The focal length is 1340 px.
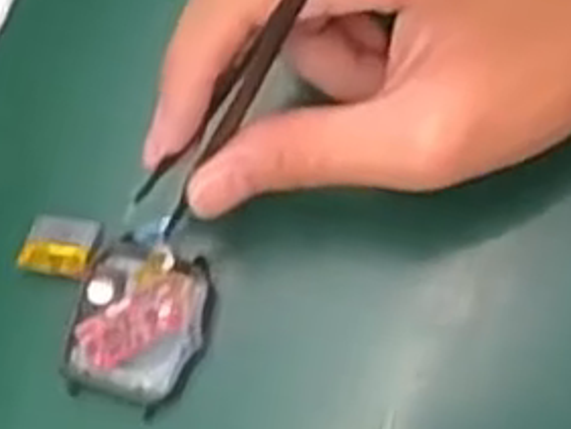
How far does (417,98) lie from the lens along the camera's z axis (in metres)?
0.34

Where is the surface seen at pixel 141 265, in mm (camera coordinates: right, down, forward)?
(-42, 15, 396)

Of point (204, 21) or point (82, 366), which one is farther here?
point (82, 366)

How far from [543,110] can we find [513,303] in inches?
4.16

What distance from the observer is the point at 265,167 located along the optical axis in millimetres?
354

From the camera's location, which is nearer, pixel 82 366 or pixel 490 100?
pixel 490 100

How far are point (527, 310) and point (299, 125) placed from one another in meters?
0.12

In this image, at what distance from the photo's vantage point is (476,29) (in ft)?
1.07

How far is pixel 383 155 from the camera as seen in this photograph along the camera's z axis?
0.34 metres

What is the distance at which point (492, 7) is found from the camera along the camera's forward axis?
32.6 centimetres

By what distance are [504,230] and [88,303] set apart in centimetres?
13.7

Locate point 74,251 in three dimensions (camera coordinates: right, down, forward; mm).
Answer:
(-61, 11, 395)

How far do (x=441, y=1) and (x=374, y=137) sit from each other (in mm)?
41

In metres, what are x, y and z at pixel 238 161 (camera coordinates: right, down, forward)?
(-0.012, -0.014, 0.354)

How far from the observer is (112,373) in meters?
0.39

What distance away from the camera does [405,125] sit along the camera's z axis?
0.34 metres

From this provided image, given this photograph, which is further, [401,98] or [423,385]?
[423,385]

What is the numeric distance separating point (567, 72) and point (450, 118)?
0.109 ft

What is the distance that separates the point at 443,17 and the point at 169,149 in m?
0.08

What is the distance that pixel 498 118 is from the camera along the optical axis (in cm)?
33.5

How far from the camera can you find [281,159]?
35.2 cm
